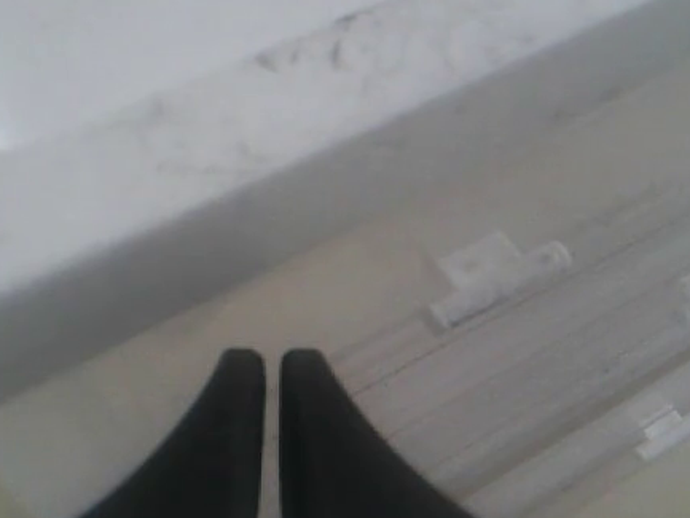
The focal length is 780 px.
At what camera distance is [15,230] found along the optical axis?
0.087 m

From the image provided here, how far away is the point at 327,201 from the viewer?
0.337 ft

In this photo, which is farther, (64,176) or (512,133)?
(512,133)

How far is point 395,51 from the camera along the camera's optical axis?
10.5 centimetres

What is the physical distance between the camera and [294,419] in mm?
92

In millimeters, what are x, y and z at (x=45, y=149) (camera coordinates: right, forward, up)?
(-37, 94, 14)

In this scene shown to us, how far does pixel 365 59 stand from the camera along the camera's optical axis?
10.4 cm

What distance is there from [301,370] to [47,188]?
0.041 metres

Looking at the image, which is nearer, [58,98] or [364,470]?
[364,470]

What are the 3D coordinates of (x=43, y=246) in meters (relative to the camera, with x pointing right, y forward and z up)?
(-0.034, 0.086, 0.001)

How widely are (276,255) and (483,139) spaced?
1.33 inches

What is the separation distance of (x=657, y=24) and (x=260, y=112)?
6.0 centimetres

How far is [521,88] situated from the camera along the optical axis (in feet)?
0.358

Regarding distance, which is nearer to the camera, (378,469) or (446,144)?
(378,469)

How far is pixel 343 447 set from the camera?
0.084 m

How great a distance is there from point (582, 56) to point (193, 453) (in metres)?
0.074

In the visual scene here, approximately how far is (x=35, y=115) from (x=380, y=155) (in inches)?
1.83

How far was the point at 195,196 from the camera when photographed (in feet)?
0.299

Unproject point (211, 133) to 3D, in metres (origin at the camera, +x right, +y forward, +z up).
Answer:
(-0.017, 0.096, 0.016)

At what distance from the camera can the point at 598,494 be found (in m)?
0.306
